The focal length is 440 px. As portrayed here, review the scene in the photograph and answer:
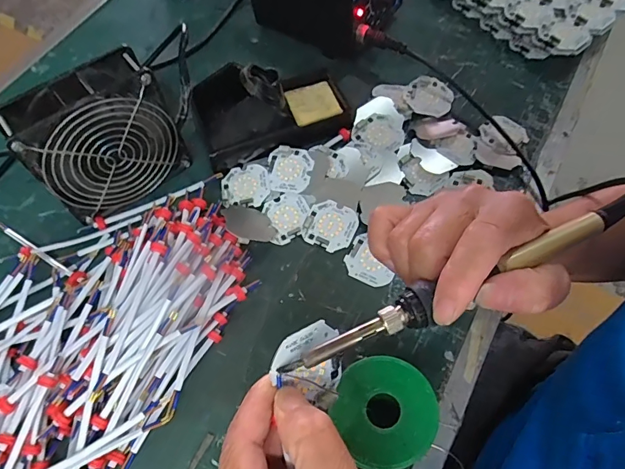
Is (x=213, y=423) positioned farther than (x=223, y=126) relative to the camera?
No

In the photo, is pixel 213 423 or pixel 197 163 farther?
pixel 197 163

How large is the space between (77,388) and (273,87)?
300 millimetres

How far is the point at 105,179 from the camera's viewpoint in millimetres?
396

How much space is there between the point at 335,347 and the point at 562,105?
42.8 centimetres

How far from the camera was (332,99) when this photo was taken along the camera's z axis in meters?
0.471

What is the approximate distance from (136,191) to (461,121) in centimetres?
34.4

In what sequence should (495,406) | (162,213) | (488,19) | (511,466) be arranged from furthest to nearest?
(488,19)
(495,406)
(162,213)
(511,466)

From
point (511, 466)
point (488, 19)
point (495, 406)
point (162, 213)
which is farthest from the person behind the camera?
point (488, 19)

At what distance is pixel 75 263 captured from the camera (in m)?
0.403

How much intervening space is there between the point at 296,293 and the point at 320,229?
0.217 ft

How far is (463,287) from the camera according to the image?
0.194 m

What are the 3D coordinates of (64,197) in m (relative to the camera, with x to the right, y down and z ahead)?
(-0.210, -0.031, 0.382)

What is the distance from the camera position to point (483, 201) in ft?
0.756

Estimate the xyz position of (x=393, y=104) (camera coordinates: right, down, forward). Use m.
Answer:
(0.086, -0.137, 0.474)

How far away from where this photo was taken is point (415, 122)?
1.551 ft

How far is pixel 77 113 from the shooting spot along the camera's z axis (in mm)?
343

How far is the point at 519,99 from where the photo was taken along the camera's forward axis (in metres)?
0.486

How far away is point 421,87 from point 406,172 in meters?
0.111

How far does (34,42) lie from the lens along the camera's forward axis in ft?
5.547

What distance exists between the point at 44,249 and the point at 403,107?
1.240ft

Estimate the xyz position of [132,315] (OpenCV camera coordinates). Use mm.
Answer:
(-139, 63, 342)

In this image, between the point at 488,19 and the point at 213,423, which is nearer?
the point at 213,423
